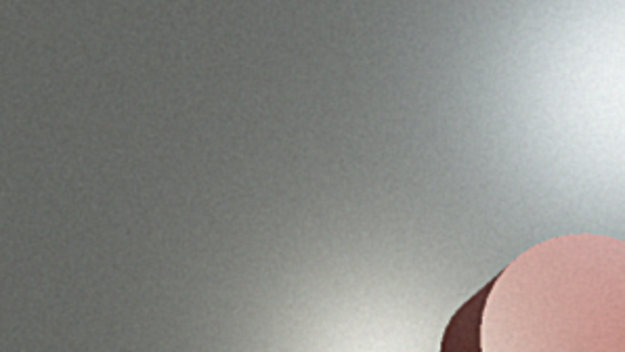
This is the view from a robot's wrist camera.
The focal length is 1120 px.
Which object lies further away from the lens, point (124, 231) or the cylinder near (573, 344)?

I'd go with point (124, 231).

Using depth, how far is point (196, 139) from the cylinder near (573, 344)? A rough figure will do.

Best guess: 12 centimetres.

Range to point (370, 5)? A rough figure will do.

Around 27 centimetres.

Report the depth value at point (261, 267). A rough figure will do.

26 centimetres.

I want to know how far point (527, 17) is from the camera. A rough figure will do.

Maybe 27 centimetres.

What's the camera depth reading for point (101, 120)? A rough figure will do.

Roughly 27 centimetres.

